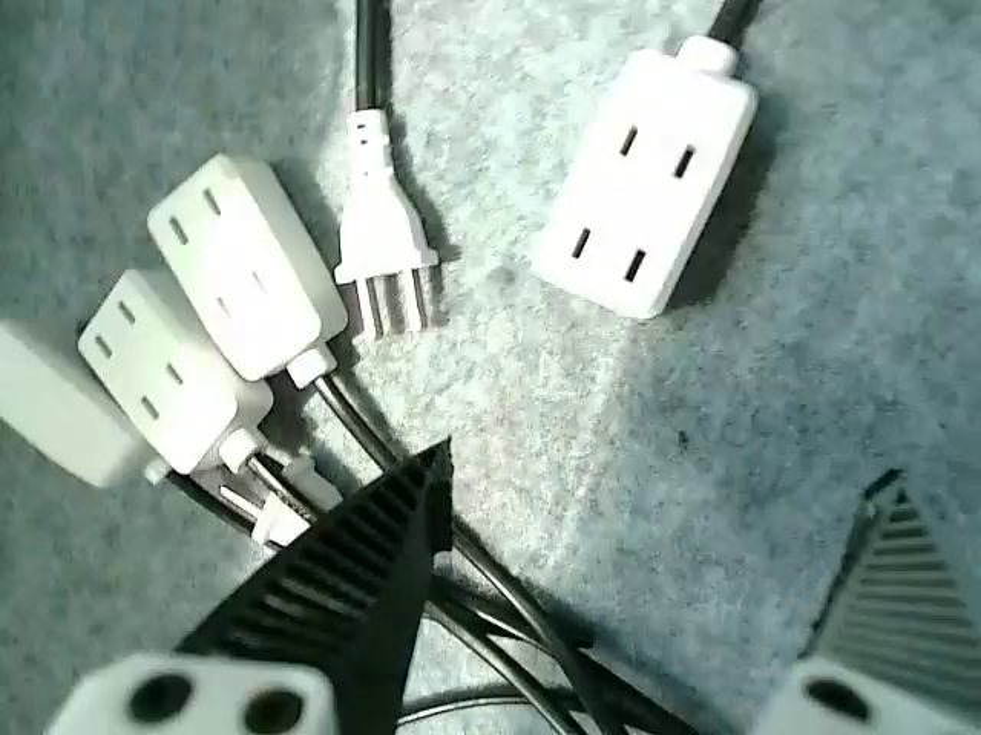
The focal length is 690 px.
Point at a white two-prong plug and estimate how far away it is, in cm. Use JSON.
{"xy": [383, 238], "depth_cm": 16.5}
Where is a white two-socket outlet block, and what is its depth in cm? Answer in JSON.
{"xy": [230, 233], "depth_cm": 16.4}
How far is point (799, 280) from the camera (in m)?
0.152
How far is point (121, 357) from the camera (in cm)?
17.8
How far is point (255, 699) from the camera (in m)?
0.072
